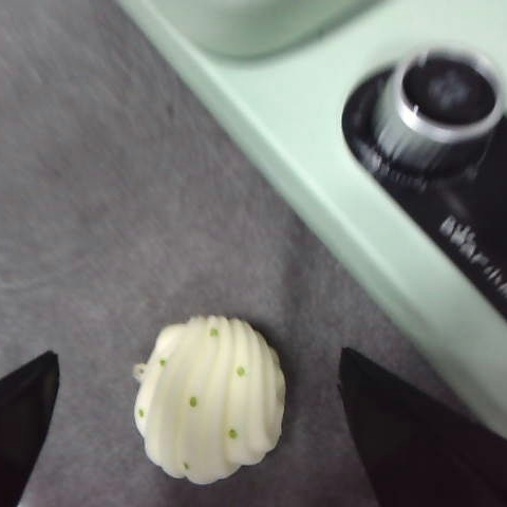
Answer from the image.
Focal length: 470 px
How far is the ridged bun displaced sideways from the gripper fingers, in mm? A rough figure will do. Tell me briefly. Looks like 4 millimetres to the right.
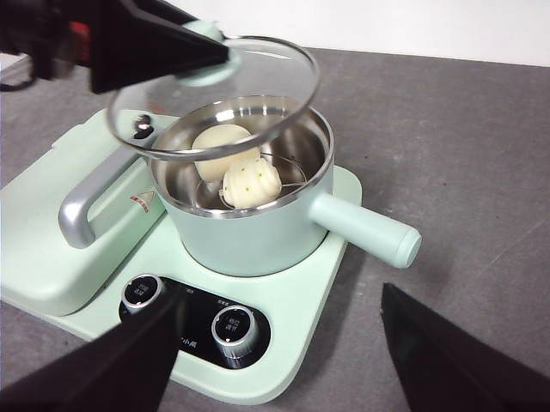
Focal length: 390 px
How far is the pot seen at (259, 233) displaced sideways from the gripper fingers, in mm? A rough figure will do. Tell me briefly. Looks like 18 millimetres to the left.
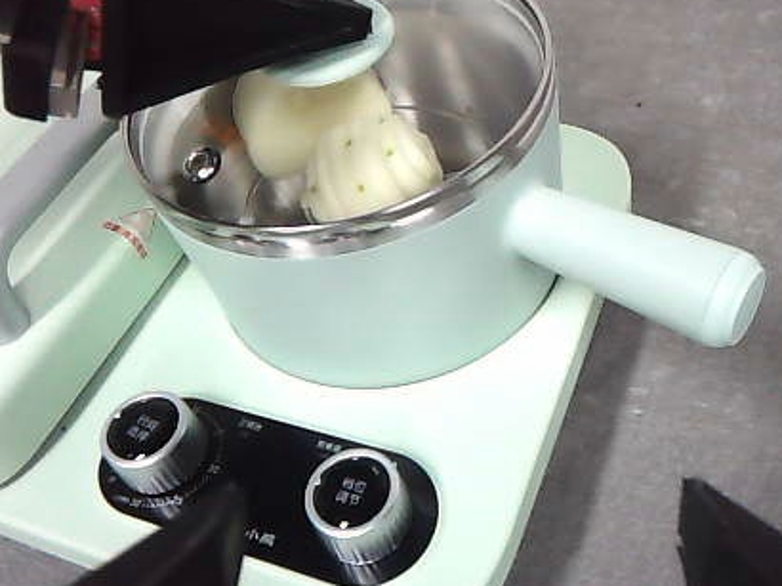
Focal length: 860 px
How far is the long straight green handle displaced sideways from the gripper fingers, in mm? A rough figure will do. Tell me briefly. Looks like 56 millimetres to the right.
